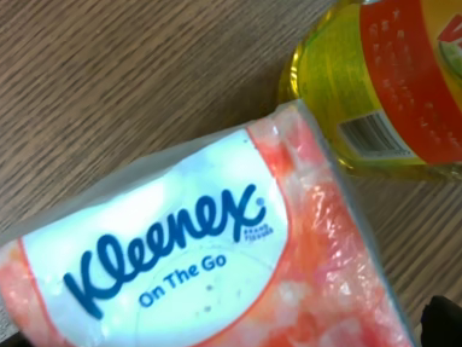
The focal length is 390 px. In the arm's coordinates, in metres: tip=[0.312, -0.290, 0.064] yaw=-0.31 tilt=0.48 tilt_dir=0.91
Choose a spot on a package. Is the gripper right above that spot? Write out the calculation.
Package: at (191, 285)
Spot straight below the gripper: (256, 321)
Offset right in the image ≈ -0.015 m
Offset up in the image ≈ 0.018 m
Image right, in the arm's axes = (cos(yaw), sin(yaw)) = (cos(-0.31), sin(-0.31)) = (0.952, -0.305)
Image up, in the arm's axes = (-sin(yaw), cos(yaw)) = (0.305, 0.952)
Move = offset right × image right + offset up × image up = -0.015 × (0.952, -0.305) + 0.018 × (0.305, 0.952) = (-0.009, 0.022) m
Target = tip + move = (0.312, -0.290) + (-0.009, 0.022) = (0.303, -0.268) m
Length of the move = √((-0.009)² + 0.022²) = 0.024 m
Lined up (within 0.02 m)? 0.024 ≥ 0.02, so no
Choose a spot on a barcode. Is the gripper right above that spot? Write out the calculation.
Barcode: at (370, 134)
Spot straight below the gripper: (256, 321)
Offset right in the image ≈ 0.037 m
Offset up in the image ≈ 0.049 m
Image right, in the arm's axes = (cos(yaw), sin(yaw)) = (cos(-0.31), sin(-0.31)) = (0.952, -0.305)
Image up, in the arm's axes = (-sin(yaw), cos(yaw)) = (0.305, 0.952)
Move = offset right × image right + offset up × image up = 0.037 × (0.952, -0.305) + 0.049 × (0.305, 0.952) = (0.050, 0.035) m
Target = tip + move = (0.312, -0.290) + (0.050, 0.035) = (0.362, -0.255) m
Length of the move = √(0.050² + 0.035²) = 0.061 m
Lined up (within 0.02 m)? 0.061 ≥ 0.02, so no
